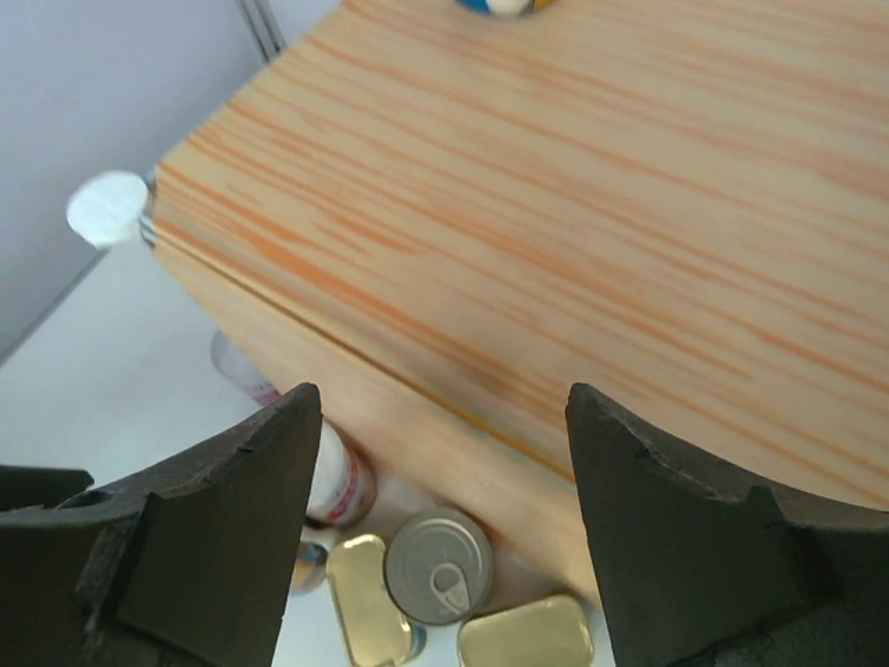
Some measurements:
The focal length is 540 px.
If the image were flipped top-to-bottom, would the white lid at [106, 207] lie to the left or right of the can at [545, 632]? left
If I poke the left side of the white lid at [106, 207], as seen in the image, does it move closer to the can at [545, 632]? yes
If a fog effect that thickens with distance were added to this image, which of the white lid at [106, 207] or the can at [545, 632] would look more washed out? the can
Sorting items by how far they are from the camera, closest first, does the can at [545, 632] come after the white lid at [106, 207]? yes
